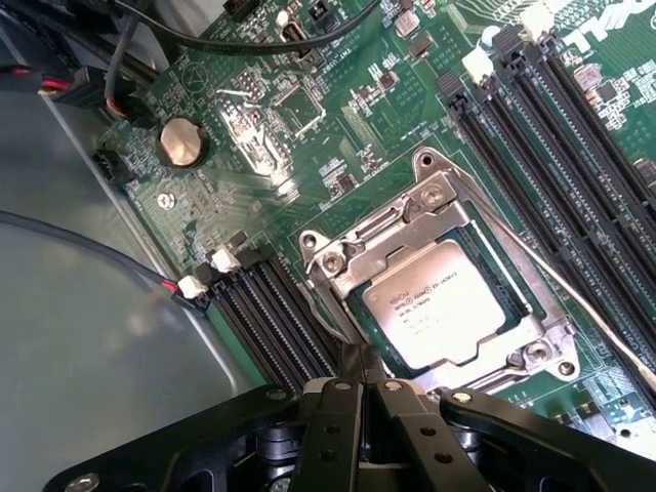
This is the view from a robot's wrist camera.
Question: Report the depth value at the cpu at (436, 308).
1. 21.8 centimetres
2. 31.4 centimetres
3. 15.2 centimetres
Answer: 3. 15.2 centimetres

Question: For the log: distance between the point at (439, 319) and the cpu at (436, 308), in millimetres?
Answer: 5 millimetres

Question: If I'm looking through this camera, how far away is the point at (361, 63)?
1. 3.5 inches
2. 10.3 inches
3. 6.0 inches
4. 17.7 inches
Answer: 3. 6.0 inches

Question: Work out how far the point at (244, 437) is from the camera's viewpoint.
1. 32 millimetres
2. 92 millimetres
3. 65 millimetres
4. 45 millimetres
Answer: 2. 92 millimetres

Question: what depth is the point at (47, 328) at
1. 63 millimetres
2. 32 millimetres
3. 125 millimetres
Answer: 3. 125 millimetres

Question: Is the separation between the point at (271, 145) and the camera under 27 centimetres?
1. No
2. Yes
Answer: 2. Yes

